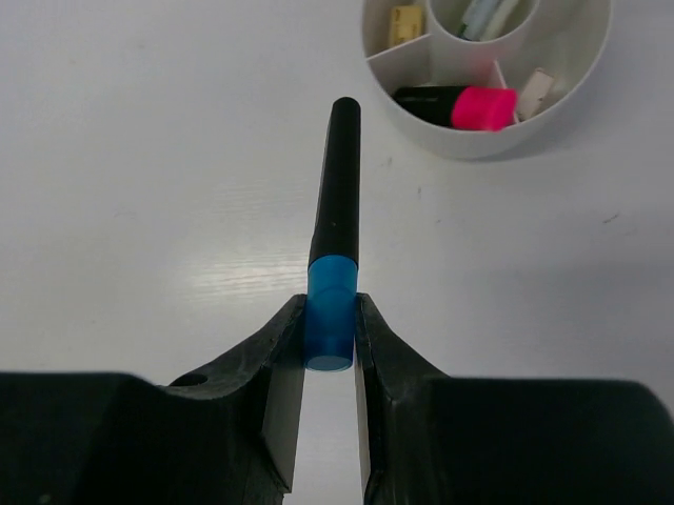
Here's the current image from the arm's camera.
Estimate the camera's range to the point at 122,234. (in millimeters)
405 millimeters

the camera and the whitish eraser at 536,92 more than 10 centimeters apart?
Yes

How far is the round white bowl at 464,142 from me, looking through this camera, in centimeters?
27.1 centimeters

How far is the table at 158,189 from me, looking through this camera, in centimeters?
39.8 centimeters

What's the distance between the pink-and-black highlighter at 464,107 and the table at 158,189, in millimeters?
294 millimeters

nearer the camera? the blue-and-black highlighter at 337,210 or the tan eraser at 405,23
The blue-and-black highlighter

